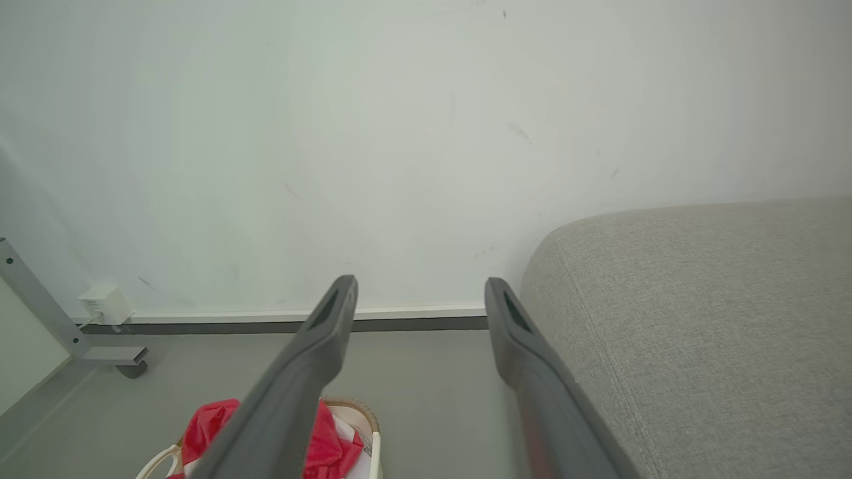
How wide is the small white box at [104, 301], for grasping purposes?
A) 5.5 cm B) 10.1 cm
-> B
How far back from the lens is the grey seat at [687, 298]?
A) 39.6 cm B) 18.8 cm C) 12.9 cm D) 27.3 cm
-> D
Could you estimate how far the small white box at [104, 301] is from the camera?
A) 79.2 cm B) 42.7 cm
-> A
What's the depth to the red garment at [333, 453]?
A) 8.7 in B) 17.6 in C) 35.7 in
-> B
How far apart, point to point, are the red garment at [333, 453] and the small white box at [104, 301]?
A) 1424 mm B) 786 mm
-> B
